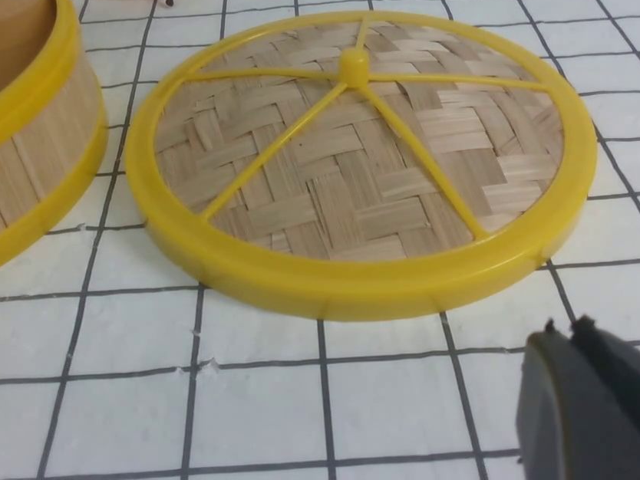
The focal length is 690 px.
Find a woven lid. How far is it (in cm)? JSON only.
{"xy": [357, 197], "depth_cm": 28.0}
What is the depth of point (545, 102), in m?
0.330
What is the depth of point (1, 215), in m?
0.291
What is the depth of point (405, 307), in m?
0.259
